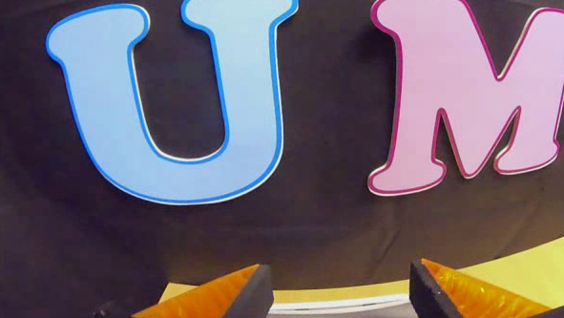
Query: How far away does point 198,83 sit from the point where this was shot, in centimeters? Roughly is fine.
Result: Estimated at 35 cm.
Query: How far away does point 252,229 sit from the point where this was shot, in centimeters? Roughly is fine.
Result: Estimated at 48 cm.
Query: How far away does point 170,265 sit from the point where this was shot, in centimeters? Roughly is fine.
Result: Estimated at 56 cm.
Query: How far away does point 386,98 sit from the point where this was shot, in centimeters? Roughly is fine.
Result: Estimated at 35 cm.
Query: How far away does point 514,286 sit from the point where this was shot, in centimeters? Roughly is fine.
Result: Estimated at 49 cm.
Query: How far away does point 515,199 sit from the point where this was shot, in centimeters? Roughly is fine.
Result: Estimated at 44 cm.
